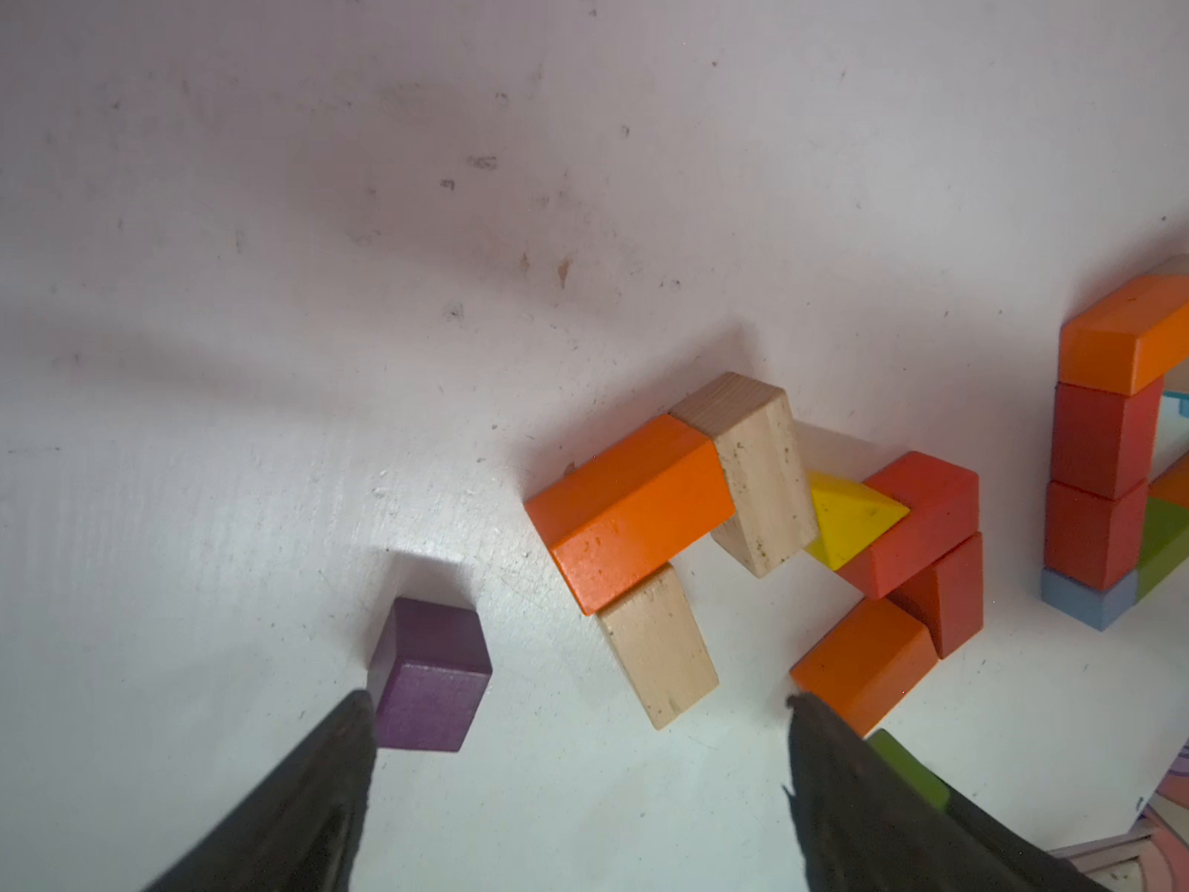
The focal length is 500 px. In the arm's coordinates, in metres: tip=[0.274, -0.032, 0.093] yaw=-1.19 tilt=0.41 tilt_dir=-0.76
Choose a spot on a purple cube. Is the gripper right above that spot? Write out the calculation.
Purple cube: pixel (429, 678)
Where the gripper would land: (485, 527)
Offset right in the picture ≈ -0.023 m
Offset up in the picture ≈ -0.028 m
Picture right, in the arm's axes = (cos(yaw), sin(yaw)) = (cos(-1.19), sin(-1.19)) = (0.372, -0.928)
Picture up, in the arm's axes = (-sin(yaw), cos(yaw)) = (0.928, 0.372)
Move = offset right * picture right + offset up * picture up = -0.023 * (0.372, -0.928) + (-0.028) * (0.928, 0.372) = (-0.035, 0.011) m
New position = tip + move = (0.274, -0.032) + (-0.035, 0.011) = (0.239, -0.021) m
Length of the move = sqrt((-0.035)^2 + 0.011^2) = 0.037 m
Lined up (within 0.02 m)? 0.037 >= 0.02, so no
